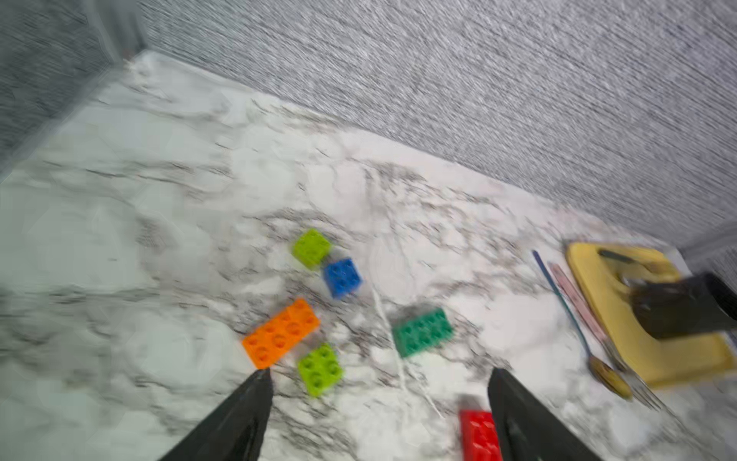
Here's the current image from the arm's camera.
I'd like the distance from the camera to the orange brick at pixel [282, 332]. No need to be exact. Say it as you would aloud.

nine inches

Would you say the blue brick at pixel [341, 276] is wider than 0.7 inches? Write 1 for yes and 0 for no.

1

How far back from the lens is the blue brick at pixel [341, 276]? No need to be exact. Say it as you would aloud.

eleven inches

